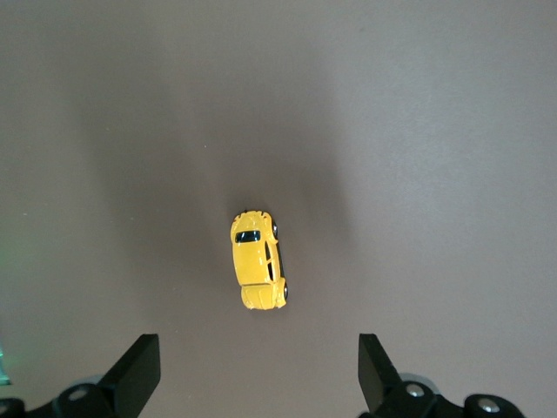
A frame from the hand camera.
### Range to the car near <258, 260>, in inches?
12.9 inches

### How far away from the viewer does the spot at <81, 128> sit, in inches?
14.7 inches

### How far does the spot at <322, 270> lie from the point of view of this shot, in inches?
13.9 inches

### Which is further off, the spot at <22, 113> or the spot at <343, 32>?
the spot at <22, 113>

